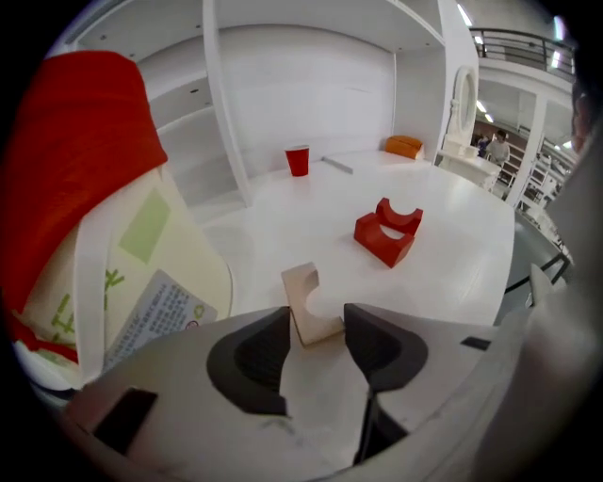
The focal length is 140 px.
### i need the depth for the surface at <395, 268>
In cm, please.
13.2 cm.

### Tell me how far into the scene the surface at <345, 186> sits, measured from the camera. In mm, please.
282 mm.

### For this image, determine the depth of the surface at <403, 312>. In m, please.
0.100 m.

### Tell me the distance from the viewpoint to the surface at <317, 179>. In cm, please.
32.6 cm.

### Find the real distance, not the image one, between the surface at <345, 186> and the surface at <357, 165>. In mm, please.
130 mm.

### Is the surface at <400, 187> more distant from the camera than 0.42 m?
No.

